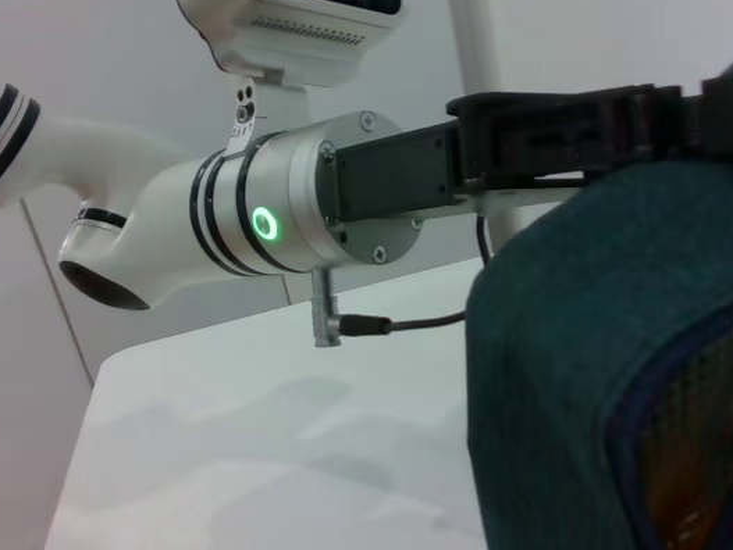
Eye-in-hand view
**How far into the scene is the spot at x=618, y=9, counting from the camera?
A) 17.4 in
B) 33.6 in**
B)

**From the camera, how far is the spot at x=162, y=228?
A) 15.4 in
B) 32.2 in**
A)

**Could you estimate how far the spot at x=34, y=168 is from the camera?
A) 16.6 in
B) 29.4 in**
A)

**Which one is closer to the lens, the spot at x=128, y=339 or the spot at x=367, y=479, in this image?
A) the spot at x=128, y=339
B) the spot at x=367, y=479**
B)

**Which one is farther, camera-wise: the spot at x=163, y=327 or the spot at x=593, y=346?
A) the spot at x=163, y=327
B) the spot at x=593, y=346**
A)

**Checking: how far is the spot at x=367, y=479 from the spot at x=163, y=327?
A) 17.7 in
B) 8.1 in
C) 38.7 in
D) 84.6 in**
C)

